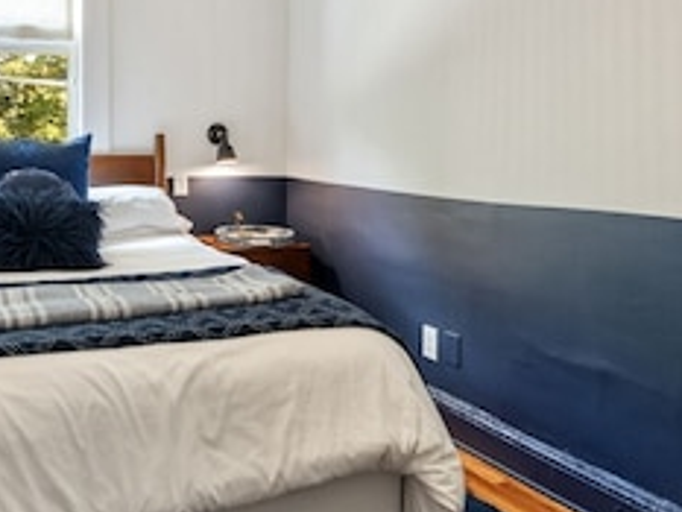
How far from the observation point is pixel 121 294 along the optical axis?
2106 mm

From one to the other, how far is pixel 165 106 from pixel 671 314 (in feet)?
8.07

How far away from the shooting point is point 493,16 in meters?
2.84

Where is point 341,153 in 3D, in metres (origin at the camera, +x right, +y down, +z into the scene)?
(-0.02, -0.50, 3.78)

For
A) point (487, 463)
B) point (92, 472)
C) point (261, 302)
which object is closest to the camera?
point (92, 472)

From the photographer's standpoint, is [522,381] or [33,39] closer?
[522,381]

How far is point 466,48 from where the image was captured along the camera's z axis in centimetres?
297

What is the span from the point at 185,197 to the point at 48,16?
3.85ft

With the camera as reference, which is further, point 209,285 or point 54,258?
point 54,258

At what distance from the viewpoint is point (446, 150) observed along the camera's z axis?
3.13m

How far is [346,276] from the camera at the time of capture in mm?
3819

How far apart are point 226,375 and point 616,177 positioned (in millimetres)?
1340

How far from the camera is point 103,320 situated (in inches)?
77.3

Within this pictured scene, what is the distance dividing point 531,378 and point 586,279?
1.43ft

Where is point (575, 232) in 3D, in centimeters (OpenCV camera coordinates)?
(69, -10, 267)

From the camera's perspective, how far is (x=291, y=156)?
13.8 feet

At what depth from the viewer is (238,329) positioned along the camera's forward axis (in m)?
2.00

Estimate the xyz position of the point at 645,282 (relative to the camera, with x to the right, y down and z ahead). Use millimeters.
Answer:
(819, 45, 2482)

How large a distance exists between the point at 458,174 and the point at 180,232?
3.95 feet

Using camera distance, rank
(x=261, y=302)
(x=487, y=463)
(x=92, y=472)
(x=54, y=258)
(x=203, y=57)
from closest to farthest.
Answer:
(x=92, y=472) → (x=261, y=302) → (x=54, y=258) → (x=487, y=463) → (x=203, y=57)

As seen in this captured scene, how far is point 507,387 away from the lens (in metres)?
3.01

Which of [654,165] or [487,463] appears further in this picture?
[487,463]

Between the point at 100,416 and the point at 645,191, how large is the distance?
1638 mm
